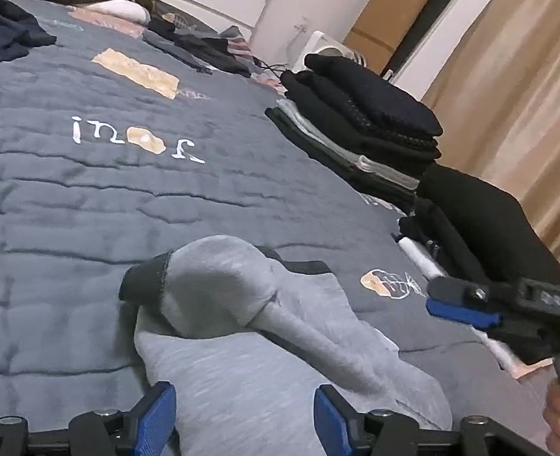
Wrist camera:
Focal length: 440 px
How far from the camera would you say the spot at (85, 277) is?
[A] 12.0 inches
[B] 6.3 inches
[A]
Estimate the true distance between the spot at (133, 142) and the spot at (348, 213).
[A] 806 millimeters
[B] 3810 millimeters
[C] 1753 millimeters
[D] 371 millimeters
[D]
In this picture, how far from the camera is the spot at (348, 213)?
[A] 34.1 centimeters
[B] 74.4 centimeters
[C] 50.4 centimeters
[B]
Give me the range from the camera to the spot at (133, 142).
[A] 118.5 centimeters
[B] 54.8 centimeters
[B]
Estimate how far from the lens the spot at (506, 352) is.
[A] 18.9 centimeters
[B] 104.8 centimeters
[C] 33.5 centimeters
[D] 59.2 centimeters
[D]
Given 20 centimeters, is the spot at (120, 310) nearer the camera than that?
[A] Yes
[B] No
[B]
